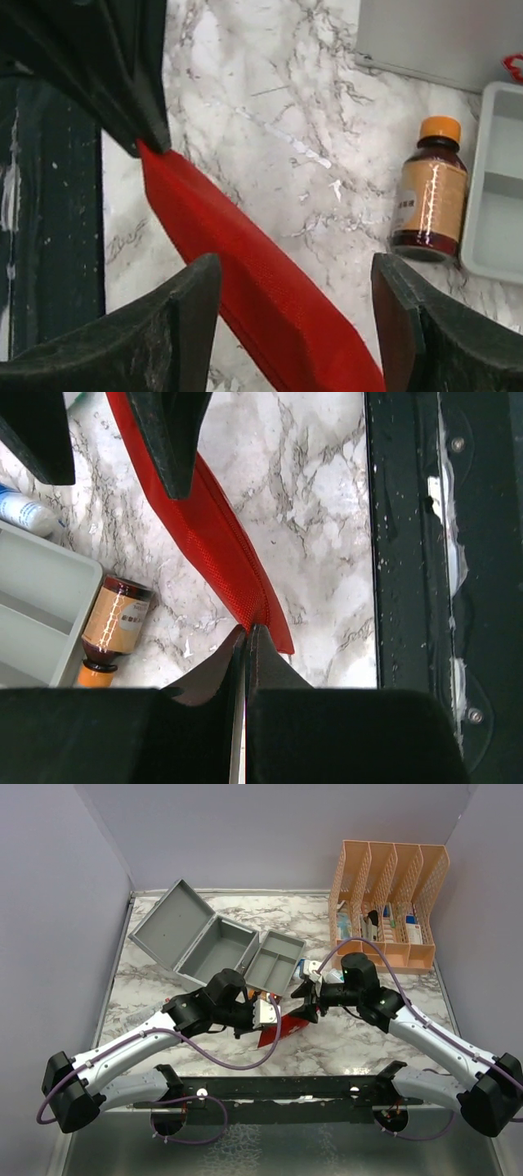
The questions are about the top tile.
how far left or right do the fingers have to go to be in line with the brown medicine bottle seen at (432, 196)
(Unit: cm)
right: 8.2 centimetres
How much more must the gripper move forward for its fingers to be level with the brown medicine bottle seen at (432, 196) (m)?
roughly 0.110 metres
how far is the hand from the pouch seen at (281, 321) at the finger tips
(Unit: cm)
roughly 2.7 centimetres
